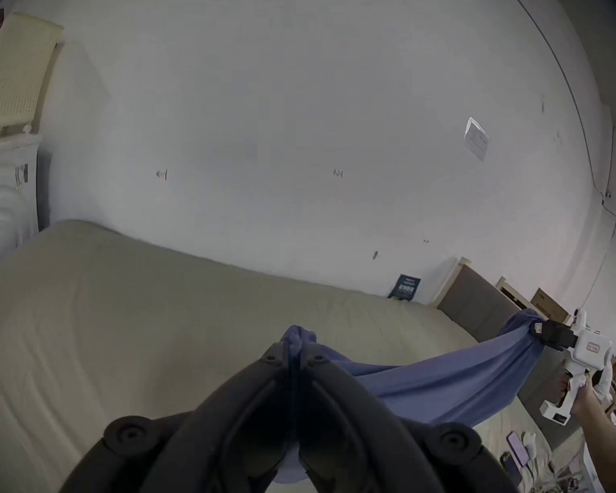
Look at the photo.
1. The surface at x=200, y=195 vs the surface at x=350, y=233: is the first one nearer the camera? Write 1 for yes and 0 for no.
1
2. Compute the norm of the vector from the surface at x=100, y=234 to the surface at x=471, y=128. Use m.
The distance is about 1.734 meters.
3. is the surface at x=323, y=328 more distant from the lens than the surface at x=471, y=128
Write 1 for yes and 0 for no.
0
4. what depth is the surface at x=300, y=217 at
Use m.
Depth: 0.888 meters.
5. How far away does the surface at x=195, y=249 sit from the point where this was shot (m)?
0.842 meters from the camera.
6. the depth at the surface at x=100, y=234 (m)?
Maybe 0.631 meters.
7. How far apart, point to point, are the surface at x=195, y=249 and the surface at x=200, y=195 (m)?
approx 0.225 meters
